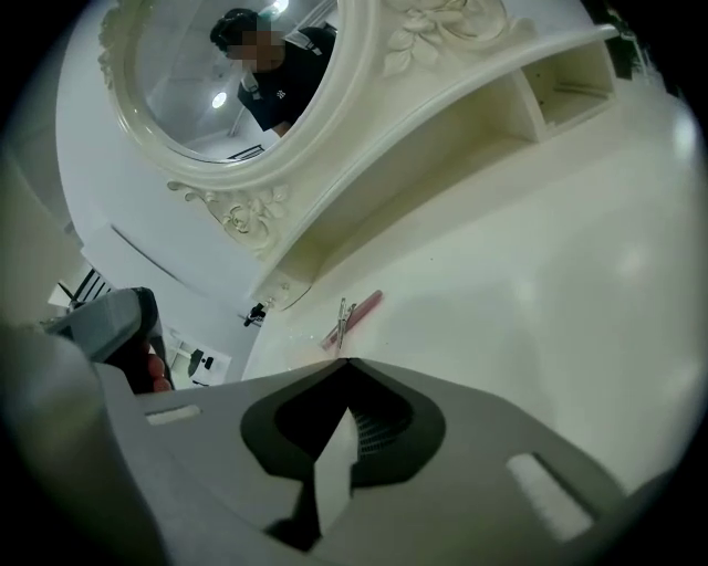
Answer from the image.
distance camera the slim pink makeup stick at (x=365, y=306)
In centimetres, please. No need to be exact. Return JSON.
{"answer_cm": 16}
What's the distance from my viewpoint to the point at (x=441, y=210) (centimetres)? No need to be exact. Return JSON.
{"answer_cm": 15}
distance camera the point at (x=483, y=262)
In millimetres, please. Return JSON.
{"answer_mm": 96}
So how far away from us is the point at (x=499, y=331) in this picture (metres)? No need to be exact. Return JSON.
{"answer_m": 0.07}
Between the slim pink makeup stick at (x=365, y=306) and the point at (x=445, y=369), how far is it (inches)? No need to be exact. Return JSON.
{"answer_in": 4}
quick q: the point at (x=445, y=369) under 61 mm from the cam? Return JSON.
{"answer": false}
